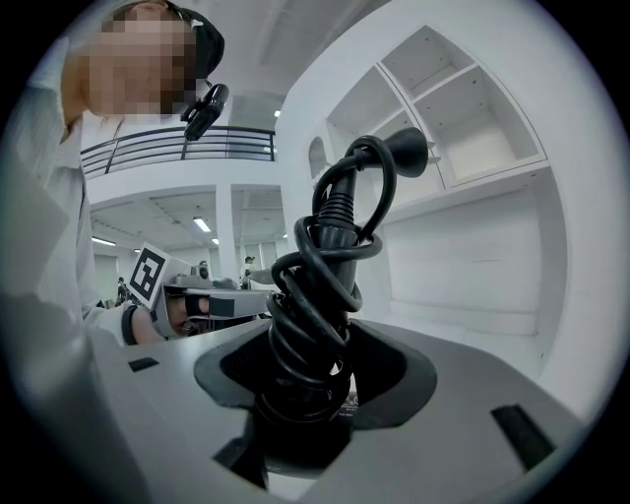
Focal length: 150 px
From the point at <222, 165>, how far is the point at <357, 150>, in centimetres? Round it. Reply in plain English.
The point at <357, 150> lies at a distance from the point at <222, 165> of about 230 cm.
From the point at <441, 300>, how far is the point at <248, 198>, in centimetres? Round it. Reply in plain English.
The point at <248, 198> lies at a distance from the point at <441, 300> of about 268 cm.
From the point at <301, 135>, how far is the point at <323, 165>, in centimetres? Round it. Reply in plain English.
The point at <323, 165> lies at a distance from the point at <301, 135> of about 93 cm.
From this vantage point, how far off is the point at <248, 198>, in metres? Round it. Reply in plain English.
The camera sees the point at <248, 198> at a depth of 2.29 m.
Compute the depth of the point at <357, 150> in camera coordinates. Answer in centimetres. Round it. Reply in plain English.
The camera is separated from the point at <357, 150> by 8 cm.
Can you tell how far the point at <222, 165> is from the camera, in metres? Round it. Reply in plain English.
In this image, the depth of the point at <222, 165> is roughly 1.66 m.
